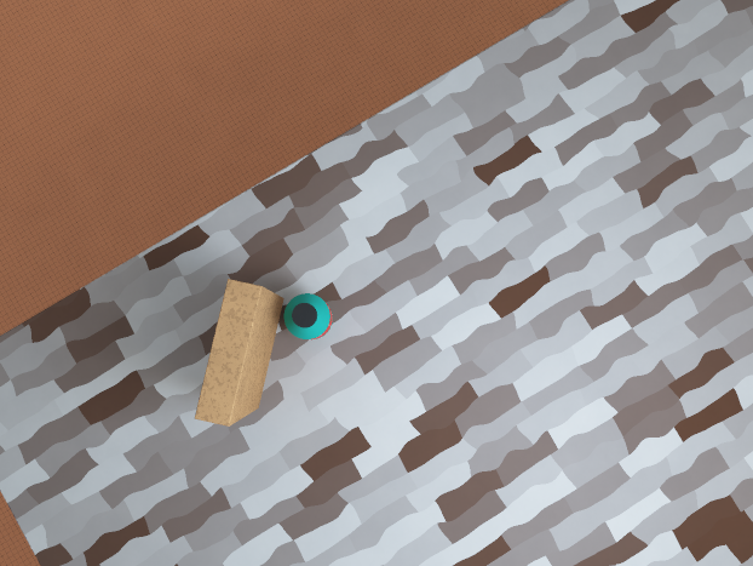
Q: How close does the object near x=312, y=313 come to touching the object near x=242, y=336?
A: roughly 0.6 inches
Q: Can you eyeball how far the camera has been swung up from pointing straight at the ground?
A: roughly 5 degrees
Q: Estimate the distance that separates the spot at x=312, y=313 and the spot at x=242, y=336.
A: roughly 4.4 inches
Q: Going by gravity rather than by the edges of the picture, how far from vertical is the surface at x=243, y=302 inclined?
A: roughly 90 degrees
